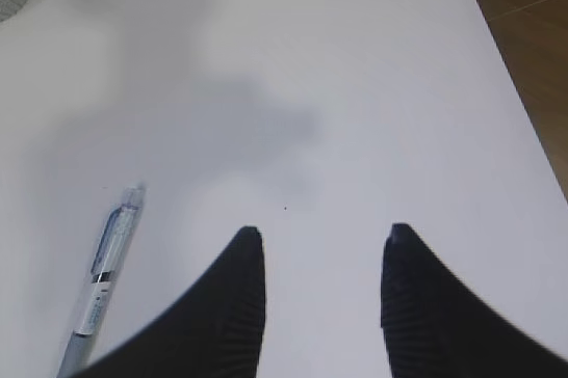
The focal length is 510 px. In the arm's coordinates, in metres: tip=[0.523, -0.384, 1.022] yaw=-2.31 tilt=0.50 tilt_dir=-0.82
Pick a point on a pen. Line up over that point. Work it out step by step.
Pen: at (122, 220)
Spot straight below the gripper: (300, 192)
Gap right in the image ≈ -0.116 m
Gap up in the image ≈ -0.017 m
Image right, in the arm's axes = (cos(yaw), sin(yaw)) = (cos(-2.31), sin(-2.31)) = (-0.674, -0.739)
Image up, in the arm's axes = (-sin(yaw), cos(yaw)) = (0.739, -0.674)
Move = gap right × image right + gap up × image up = -0.116 × (-0.674, -0.739) + (-0.017) × (0.739, -0.674) = (0.066, 0.097) m
New position = tip + move = (0.523, -0.384) + (0.066, 0.097) = (0.589, -0.287) m
Distance to move = √(0.066² + 0.097²) = 0.117 m
Lined up to begin with (within 0.02 m)? 0.117 ≥ 0.02, so no
